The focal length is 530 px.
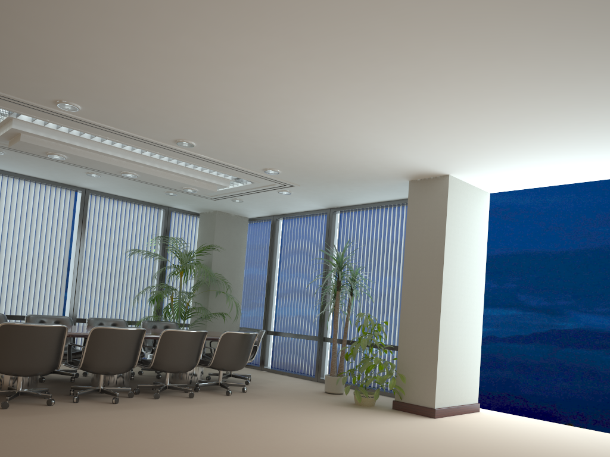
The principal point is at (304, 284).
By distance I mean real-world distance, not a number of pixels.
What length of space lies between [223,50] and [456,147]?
282 cm

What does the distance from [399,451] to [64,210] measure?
7.13 metres

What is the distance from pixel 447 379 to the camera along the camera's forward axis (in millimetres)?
6646

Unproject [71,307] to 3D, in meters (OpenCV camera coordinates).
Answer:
(-4.01, 0.39, 9.00)

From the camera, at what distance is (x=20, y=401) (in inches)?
219

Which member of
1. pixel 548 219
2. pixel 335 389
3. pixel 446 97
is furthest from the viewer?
pixel 548 219

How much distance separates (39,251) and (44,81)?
4.77 m

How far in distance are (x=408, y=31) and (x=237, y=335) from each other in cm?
450

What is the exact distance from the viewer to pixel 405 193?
25.4 ft

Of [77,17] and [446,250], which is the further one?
[446,250]

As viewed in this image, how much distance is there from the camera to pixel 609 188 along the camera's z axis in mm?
29224

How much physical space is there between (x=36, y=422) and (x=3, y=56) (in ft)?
10.2

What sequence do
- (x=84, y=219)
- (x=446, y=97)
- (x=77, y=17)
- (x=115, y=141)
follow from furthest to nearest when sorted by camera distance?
1. (x=84, y=219)
2. (x=115, y=141)
3. (x=446, y=97)
4. (x=77, y=17)

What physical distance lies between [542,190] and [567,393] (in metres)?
11.6

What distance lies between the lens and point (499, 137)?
5.20 m

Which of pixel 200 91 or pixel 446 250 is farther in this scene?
pixel 446 250

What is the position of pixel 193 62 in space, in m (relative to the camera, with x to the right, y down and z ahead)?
(-0.86, -1.73, 4.09)

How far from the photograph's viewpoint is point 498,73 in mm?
3896

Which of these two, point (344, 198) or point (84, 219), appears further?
point (84, 219)

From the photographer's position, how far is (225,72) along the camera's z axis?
422 centimetres

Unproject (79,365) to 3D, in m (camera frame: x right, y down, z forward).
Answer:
(-2.47, 0.88, 5.75)

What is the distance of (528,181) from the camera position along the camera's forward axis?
21.8ft

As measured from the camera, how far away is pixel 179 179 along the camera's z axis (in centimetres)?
733
